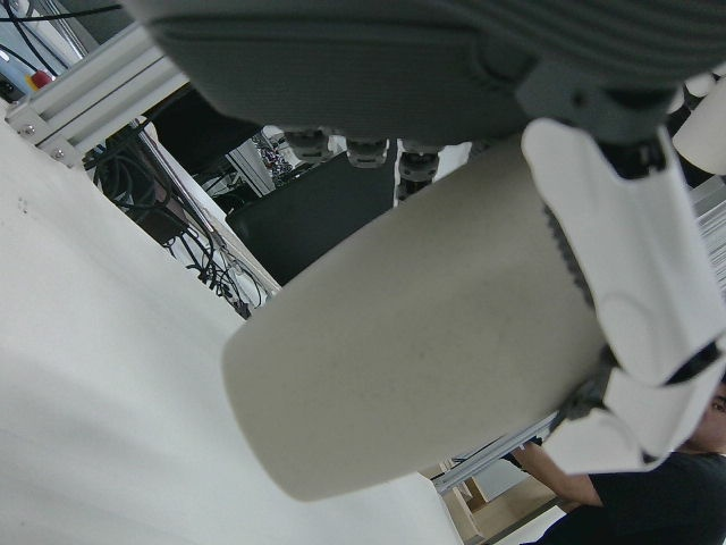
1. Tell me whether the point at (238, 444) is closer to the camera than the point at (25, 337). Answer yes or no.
no
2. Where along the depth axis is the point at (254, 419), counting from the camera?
about 134 millimetres
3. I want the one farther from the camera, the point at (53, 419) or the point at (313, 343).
the point at (53, 419)
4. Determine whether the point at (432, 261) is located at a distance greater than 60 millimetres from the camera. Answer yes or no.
yes
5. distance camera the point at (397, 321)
about 118 millimetres
